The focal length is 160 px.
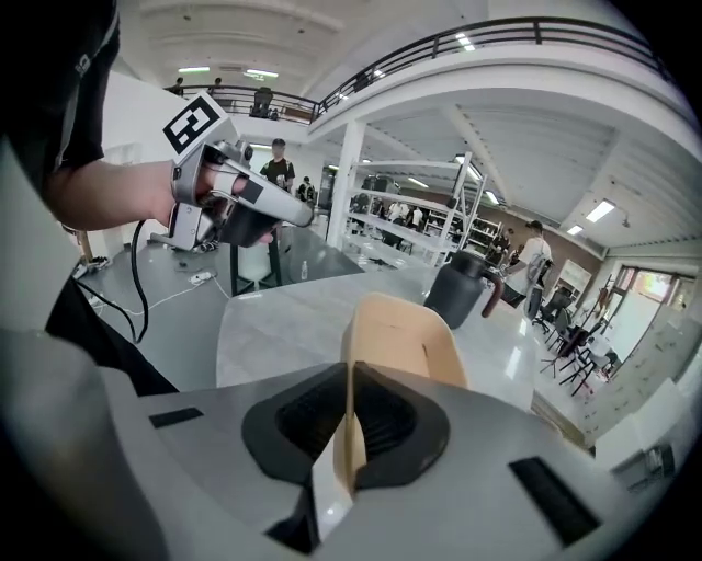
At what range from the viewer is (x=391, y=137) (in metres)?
2.840

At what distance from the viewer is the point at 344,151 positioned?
233.2 centimetres

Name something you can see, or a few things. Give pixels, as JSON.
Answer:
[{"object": "container", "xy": [405, 335]}]

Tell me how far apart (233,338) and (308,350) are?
0.523 ft

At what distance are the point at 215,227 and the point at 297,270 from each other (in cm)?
204.4

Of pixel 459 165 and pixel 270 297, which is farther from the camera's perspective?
pixel 459 165

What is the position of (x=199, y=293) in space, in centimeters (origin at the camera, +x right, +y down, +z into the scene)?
(-157.0, 11.4, 133.5)

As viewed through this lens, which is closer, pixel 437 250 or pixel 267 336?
pixel 267 336

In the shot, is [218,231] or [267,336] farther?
[267,336]

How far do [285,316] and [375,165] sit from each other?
2.483 m

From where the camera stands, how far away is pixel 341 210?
9.050 ft

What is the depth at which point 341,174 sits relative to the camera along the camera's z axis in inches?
98.54

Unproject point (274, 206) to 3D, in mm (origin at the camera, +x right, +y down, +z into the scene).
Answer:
(-77, -75, 147)

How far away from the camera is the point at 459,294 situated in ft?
1.209

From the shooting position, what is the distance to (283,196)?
0.147m

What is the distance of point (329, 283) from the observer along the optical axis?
0.543 m

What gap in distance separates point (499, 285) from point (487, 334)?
0.220 m

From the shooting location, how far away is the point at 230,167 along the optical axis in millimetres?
116
